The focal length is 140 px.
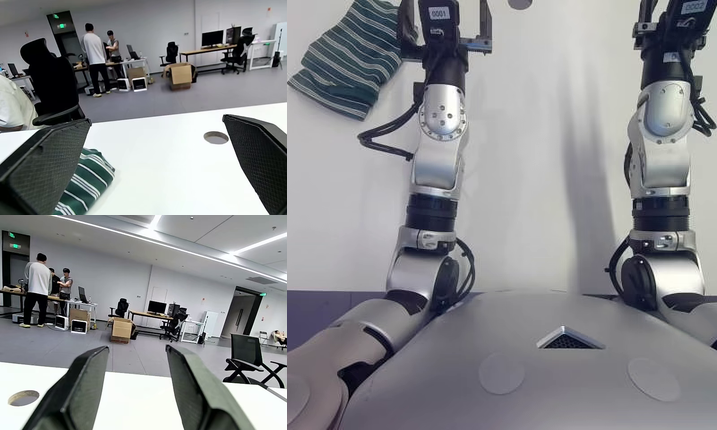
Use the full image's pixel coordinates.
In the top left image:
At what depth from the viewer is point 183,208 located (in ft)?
0.634

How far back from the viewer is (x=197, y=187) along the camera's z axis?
217mm

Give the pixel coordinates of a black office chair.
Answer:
(52, 80)

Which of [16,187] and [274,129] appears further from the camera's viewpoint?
[274,129]

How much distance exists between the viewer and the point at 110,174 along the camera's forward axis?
246 mm

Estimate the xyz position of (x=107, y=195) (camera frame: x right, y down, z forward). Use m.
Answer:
(-0.068, 0.131, 0.219)

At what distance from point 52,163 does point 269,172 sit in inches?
3.83

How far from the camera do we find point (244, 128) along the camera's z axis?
0.251 ft

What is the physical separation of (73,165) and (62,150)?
1.3cm

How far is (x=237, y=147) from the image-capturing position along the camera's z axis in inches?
3.29

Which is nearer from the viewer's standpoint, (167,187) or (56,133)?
(56,133)

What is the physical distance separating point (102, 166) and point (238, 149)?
22.9 cm

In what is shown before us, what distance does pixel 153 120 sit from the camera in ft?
1.377

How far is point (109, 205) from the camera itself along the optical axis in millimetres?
207

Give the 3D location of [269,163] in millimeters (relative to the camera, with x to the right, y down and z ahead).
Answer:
(54, 22, 60)

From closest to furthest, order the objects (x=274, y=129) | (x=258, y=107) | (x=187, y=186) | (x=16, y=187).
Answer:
(x=16, y=187) → (x=274, y=129) → (x=187, y=186) → (x=258, y=107)

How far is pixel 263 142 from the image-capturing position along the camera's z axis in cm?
6.4
